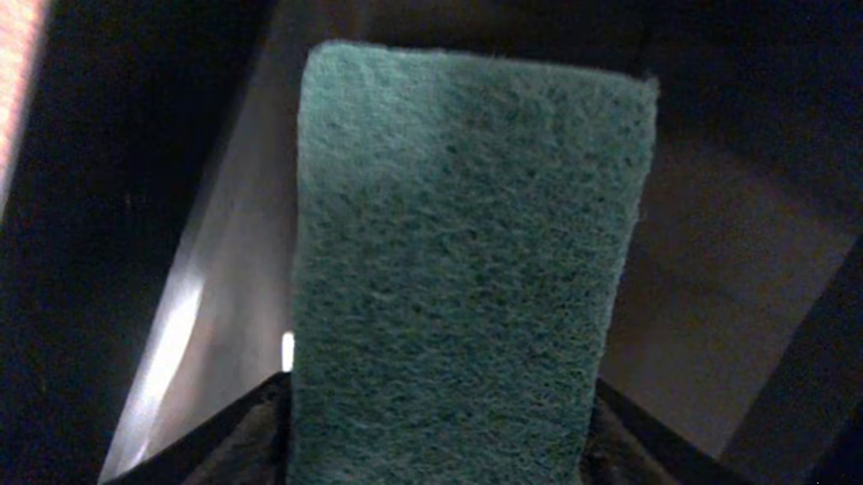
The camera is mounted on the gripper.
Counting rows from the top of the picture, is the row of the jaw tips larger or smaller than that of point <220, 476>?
The row number is smaller for the jaw tips.
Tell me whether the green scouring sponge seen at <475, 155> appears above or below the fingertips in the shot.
In the shot, the green scouring sponge seen at <475, 155> is above the fingertips.
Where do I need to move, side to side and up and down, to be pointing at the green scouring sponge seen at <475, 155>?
To center the green scouring sponge seen at <475, 155> on the tool axis, the gripper moves 0.008 m to the right and 0.053 m up.
